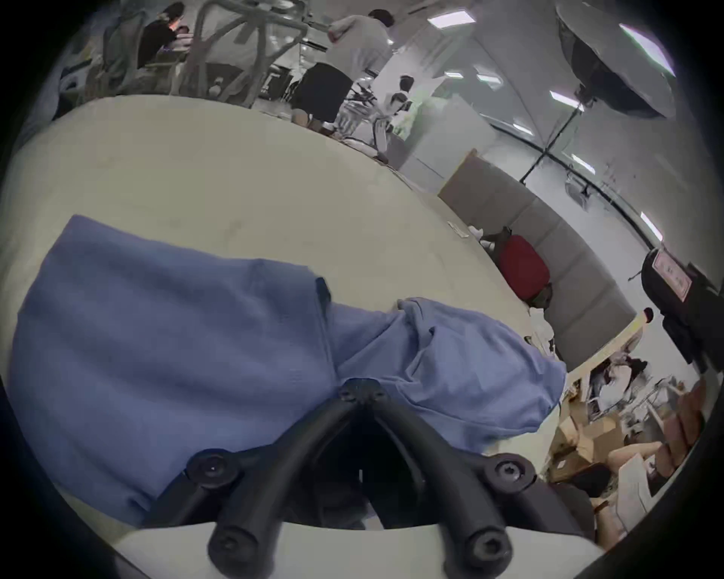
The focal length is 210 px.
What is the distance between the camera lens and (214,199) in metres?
0.166

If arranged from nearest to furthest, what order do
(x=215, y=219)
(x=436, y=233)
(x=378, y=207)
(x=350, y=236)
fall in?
(x=215, y=219) → (x=350, y=236) → (x=378, y=207) → (x=436, y=233)

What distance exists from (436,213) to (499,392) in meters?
0.641

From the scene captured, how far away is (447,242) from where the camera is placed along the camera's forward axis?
49.8cm

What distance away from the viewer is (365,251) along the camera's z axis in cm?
24.7

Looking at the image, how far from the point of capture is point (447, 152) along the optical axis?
8.524 feet

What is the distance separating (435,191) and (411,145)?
0.836 m

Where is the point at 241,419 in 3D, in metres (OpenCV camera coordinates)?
(-0.058, 0.062, 0.080)

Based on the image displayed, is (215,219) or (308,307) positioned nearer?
(308,307)

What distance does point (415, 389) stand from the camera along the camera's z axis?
0.419ft

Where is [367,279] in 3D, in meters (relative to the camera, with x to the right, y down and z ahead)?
(0.005, -0.010, 0.212)

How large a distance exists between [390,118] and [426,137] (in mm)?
583

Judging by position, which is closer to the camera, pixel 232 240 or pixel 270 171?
pixel 232 240

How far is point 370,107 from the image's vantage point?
2.139 metres

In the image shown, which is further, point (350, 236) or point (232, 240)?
point (350, 236)

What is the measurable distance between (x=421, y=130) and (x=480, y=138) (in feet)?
3.050

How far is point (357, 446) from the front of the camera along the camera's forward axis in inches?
3.02

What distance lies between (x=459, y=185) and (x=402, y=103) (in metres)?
2.027

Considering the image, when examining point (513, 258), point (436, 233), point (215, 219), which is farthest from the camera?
point (513, 258)

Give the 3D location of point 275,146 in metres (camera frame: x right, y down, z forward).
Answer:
(-0.177, -0.292, 0.352)

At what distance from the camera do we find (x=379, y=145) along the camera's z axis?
8.313ft

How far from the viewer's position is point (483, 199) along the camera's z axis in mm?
867

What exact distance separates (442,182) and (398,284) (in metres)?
3.458
